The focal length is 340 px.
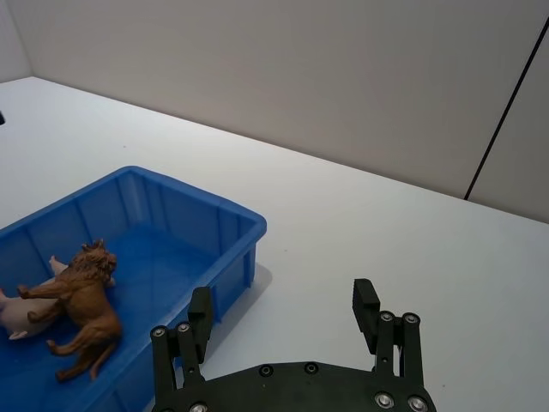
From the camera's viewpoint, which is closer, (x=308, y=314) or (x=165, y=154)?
(x=308, y=314)

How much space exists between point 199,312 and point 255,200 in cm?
30.8

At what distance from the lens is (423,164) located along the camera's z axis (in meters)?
0.48

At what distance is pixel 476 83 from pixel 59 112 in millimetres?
698

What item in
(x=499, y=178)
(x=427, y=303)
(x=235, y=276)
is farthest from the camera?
(x=499, y=178)

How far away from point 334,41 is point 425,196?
245mm

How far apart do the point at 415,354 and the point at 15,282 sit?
0.32 metres

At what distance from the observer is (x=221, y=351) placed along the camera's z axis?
0.28 meters

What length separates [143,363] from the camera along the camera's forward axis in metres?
0.21

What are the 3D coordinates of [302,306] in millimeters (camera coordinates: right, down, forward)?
(28, 95, 317)

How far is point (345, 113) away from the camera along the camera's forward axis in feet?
1.63

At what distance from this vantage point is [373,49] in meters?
0.43

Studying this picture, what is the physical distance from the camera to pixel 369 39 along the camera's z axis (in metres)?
0.43

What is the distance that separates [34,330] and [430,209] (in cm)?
44.5

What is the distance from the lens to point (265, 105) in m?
0.56

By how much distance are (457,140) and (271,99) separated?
279mm

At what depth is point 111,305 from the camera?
0.985ft

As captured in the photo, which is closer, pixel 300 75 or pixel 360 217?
pixel 360 217

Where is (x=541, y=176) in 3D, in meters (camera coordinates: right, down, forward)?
(0.335, -0.037, 0.417)

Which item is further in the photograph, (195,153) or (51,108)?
(51,108)

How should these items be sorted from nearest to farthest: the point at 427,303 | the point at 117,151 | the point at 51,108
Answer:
the point at 427,303, the point at 117,151, the point at 51,108

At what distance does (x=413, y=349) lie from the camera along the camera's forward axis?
5.27 inches

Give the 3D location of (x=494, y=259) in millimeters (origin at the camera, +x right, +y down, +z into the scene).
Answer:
(248, 60, 375)
